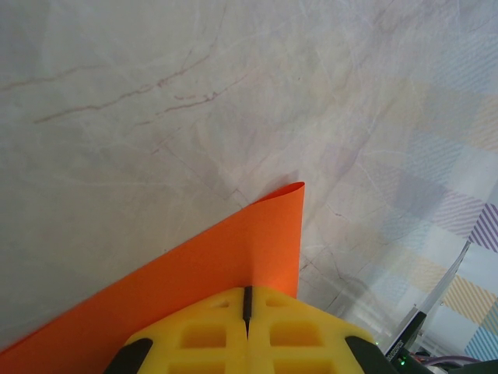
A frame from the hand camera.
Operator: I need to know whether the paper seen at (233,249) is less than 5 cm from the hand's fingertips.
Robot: yes
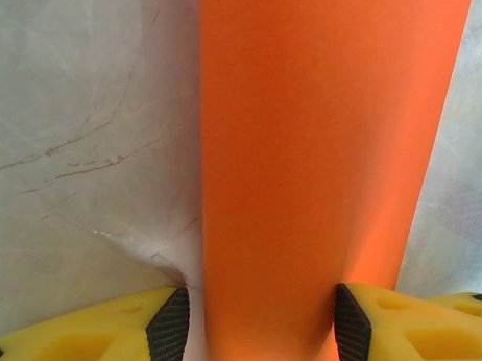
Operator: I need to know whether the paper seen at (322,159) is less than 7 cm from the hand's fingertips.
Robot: yes
